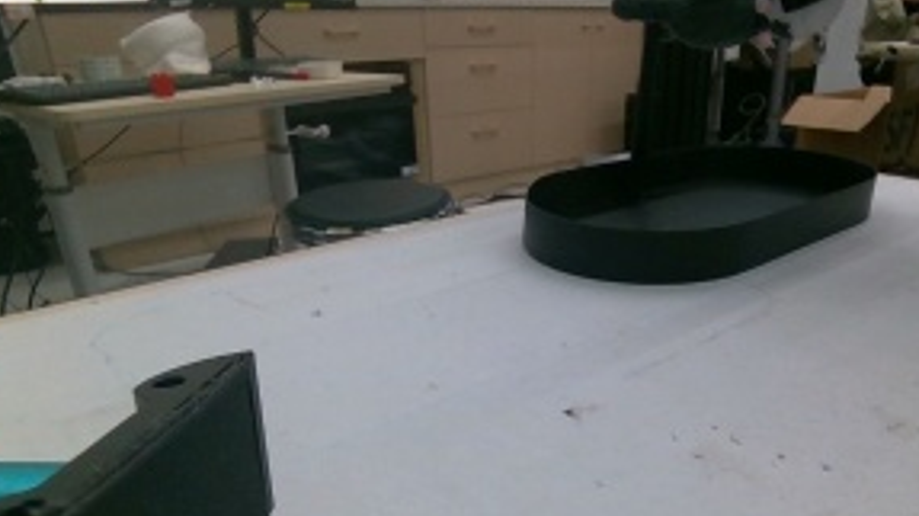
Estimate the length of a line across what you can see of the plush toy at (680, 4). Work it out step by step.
Physical size ~ 9.8 cm
Edge pixels: (613, 4), (773, 4)
Size in the image = 773 - 613 = 160 px
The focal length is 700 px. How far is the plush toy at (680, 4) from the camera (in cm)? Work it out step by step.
Depth = focal length * physical size / size in the image = 700 * 9.8 / 160 = 42.9 cm
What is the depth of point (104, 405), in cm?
26.8
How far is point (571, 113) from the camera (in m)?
3.236
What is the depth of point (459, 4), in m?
2.705
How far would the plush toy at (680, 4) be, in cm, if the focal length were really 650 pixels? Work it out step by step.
Depth = focal length * physical size / size in the image = 650 * 9.8 / 160 = 39.8 cm
